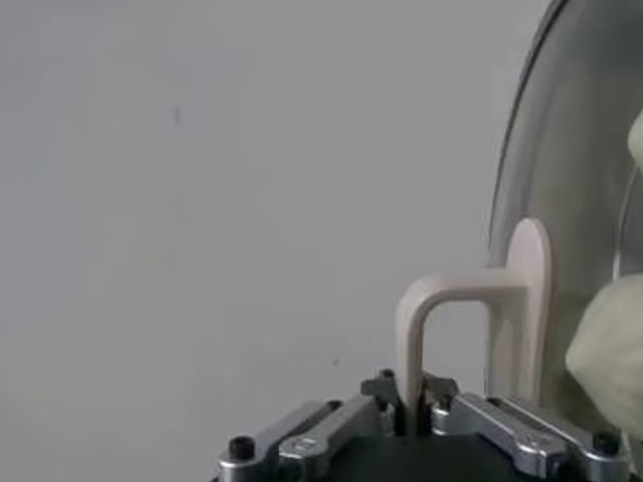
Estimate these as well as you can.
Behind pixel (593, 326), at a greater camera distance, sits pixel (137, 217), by two hundred sixty-eight millimetres.
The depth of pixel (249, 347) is five hundred fifteen millimetres.
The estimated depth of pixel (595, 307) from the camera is two hundred fifty-one millimetres.
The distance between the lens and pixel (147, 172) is five hundred twelve millimetres.
